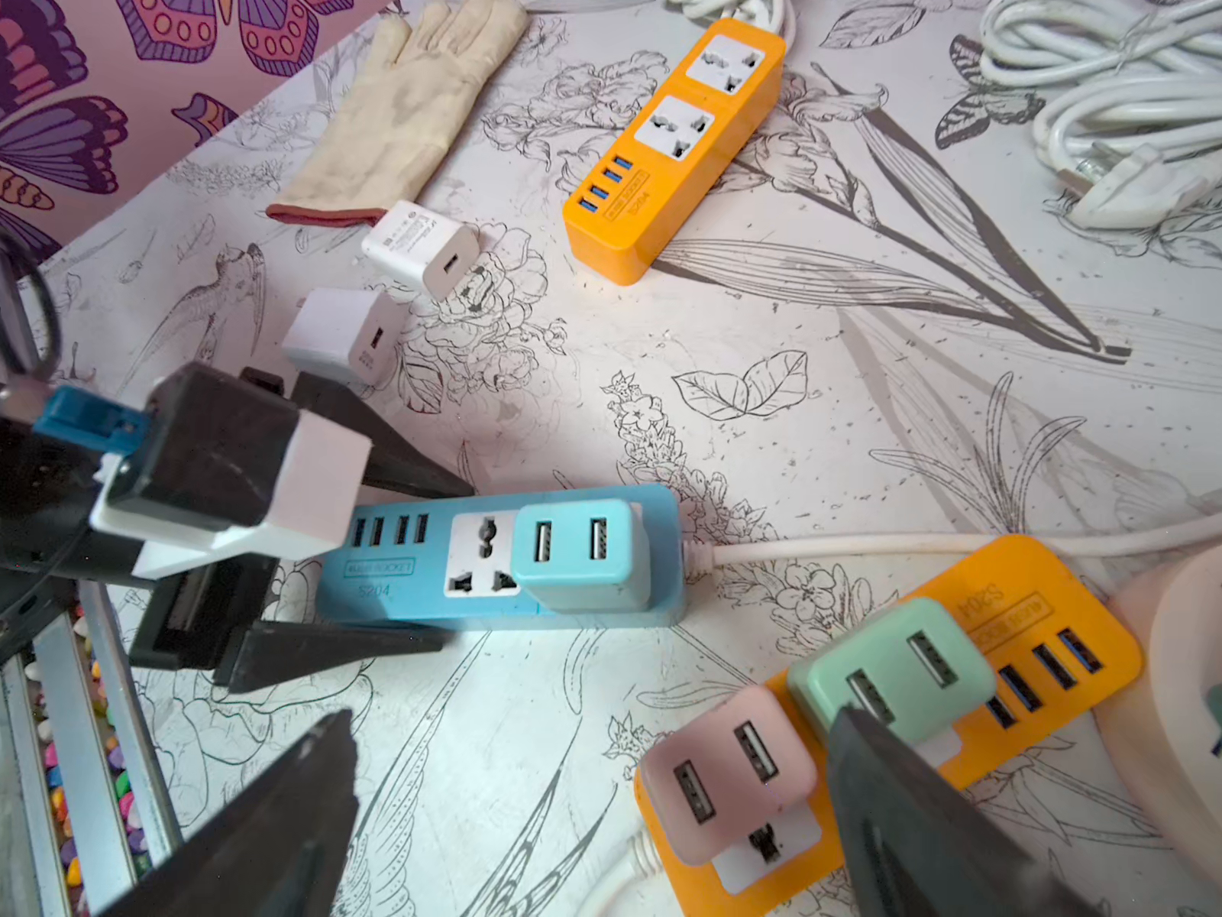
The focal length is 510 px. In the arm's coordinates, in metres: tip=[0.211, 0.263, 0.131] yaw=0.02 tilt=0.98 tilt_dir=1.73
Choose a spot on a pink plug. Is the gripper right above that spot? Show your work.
Pink plug: at (728, 770)
Spot straight below the gripper: (631, 748)
Error right in the image ≈ 0.024 m
Error up in the image ≈ -0.004 m
Image right, in the arm's axes = (cos(yaw), sin(yaw)) = (cos(0.02), sin(0.02)) = (1.000, 0.020)
Image up, in the arm's axes = (-sin(yaw), cos(yaw)) = (-0.020, 1.000)
Move = error right × image right + error up × image up = 0.024 × (1.000, 0.020) + (-0.004) × (-0.020, 1.000) = (0.024, -0.004) m
Goal = tip + move = (0.211, 0.263) + (0.024, -0.004) = (0.235, 0.259) m
Length of the move = √(0.024² + (-0.004)²) = 0.024 m
Lined up (within 0.02 m)? 0.024 ≥ 0.02, so no
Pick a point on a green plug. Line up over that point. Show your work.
Green plug: at (896, 675)
Spot straight below the gripper: (631, 748)
Error right in the image ≈ 0.067 m
Error up in the image ≈ 0.016 m
Image right, in the arm's axes = (cos(yaw), sin(yaw)) = (cos(0.02), sin(0.02)) = (1.000, 0.020)
Image up, in the arm's axes = (-sin(yaw), cos(yaw)) = (-0.020, 1.000)
Move = error right × image right + error up × image up = 0.067 × (1.000, 0.020) + 0.016 × (-0.020, 1.000) = (0.067, 0.017) m
Goal = tip + move = (0.211, 0.263) + (0.067, 0.017) = (0.278, 0.280) m
Length of the move = √(0.067² + 0.017²) = 0.069 m
Lined up before the move (within 0.02 m)? 0.069 ≥ 0.02, so no
